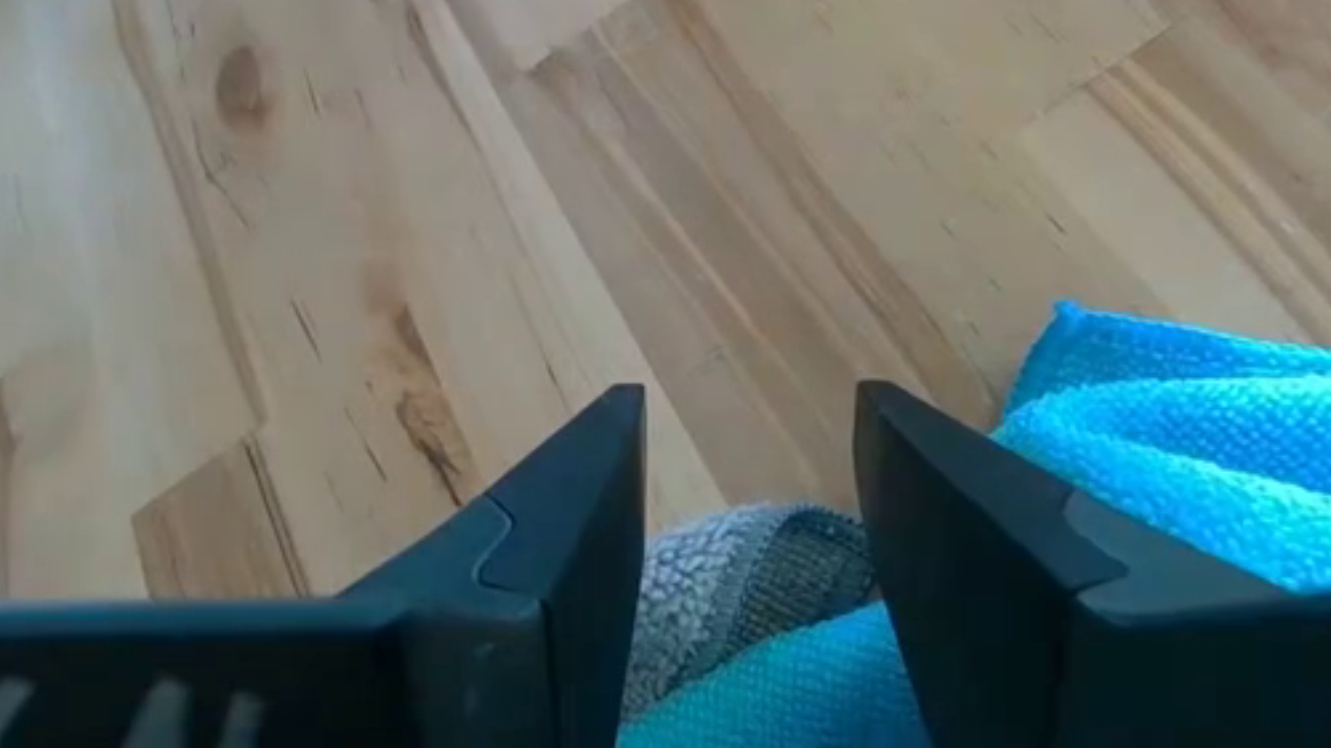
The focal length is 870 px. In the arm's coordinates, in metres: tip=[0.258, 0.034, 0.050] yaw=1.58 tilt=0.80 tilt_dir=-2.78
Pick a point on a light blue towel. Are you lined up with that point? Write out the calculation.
Light blue towel: pixel (1265, 453)
Going straight down, the gripper lands at: (843, 483)
Offset right in the image ≈ 0.063 m
Offset up in the image ≈ -0.002 m
Image right, in the arm's axes = (cos(yaw), sin(yaw)) = (cos(1.58), sin(1.58)) = (-0.009, 1.000)
Image up, in the arm's axes = (-sin(yaw), cos(yaw)) = (-1.000, -0.009)
Move = offset right × image right + offset up × image up = 0.063 × (-0.009, 1.000) + (-0.002) × (-1.000, -0.009) = (0.001, 0.063) m
Target = tip + move = (0.258, 0.034) + (0.001, 0.063) = (0.259, 0.097) m
Length of the move = √(0.001² + 0.063²) = 0.063 m
Lined up (within 0.02 m)? 0.063 ≥ 0.02, so no
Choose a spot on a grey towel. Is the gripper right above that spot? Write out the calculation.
Grey towel: pixel (728, 570)
Going straight down, the gripper lands at: (843, 483)
Offset right in the image ≈ -0.015 m
Offset up in the image ≈ -0.017 m
Image right, in the arm's axes = (cos(yaw), sin(yaw)) = (cos(1.58), sin(1.58)) = (-0.009, 1.000)
Image up, in the arm's axes = (-sin(yaw), cos(yaw)) = (-1.000, -0.009)
Move = offset right × image right + offset up × image up = -0.015 × (-0.009, 1.000) + (-0.017) × (-1.000, -0.009) = (0.017, -0.015) m
Target = tip + move = (0.258, 0.034) + (0.017, -0.015) = (0.275, 0.019) m
Length of the move = √(0.017² + (-0.015)²) = 0.023 m
Lined up (within 0.02 m)? 0.023 ≥ 0.02, so no
